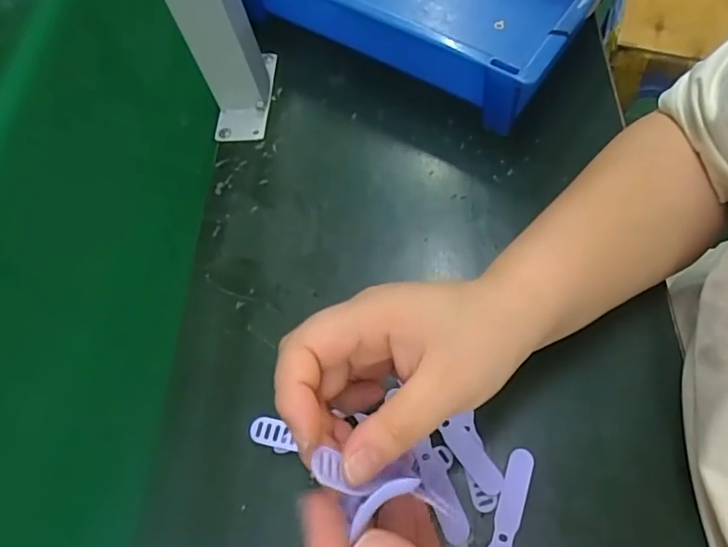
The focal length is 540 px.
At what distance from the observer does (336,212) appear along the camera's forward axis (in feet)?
1.36

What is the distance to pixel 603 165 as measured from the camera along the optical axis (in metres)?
0.33

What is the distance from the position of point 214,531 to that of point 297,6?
0.39 metres

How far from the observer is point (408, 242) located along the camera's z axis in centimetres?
39.5

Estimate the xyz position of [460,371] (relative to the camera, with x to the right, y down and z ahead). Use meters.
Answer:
(0.043, 0.042, 0.236)

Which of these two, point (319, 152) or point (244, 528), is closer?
point (244, 528)

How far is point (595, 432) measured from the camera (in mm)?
320

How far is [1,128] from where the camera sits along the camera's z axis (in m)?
1.05

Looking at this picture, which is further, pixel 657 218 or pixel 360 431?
pixel 657 218

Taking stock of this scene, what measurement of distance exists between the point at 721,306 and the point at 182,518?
1.028ft

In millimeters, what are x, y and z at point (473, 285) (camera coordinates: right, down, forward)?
(55, 5, 261)

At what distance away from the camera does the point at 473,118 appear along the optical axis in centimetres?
43.0

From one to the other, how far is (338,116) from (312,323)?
27.5 centimetres

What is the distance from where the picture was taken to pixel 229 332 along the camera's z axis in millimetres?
376

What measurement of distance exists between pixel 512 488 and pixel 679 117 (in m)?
0.25

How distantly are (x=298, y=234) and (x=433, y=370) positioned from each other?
206 millimetres

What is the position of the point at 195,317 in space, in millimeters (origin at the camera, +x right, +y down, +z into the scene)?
(-107, 27, 383)

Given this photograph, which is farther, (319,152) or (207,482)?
(319,152)

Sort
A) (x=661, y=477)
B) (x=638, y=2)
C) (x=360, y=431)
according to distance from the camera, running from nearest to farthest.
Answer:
(x=360, y=431)
(x=661, y=477)
(x=638, y=2)

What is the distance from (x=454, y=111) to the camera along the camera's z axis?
1.434 ft

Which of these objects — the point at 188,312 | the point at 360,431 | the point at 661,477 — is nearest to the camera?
the point at 360,431

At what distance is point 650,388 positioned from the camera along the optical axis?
32.5 cm

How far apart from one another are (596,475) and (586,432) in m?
0.03
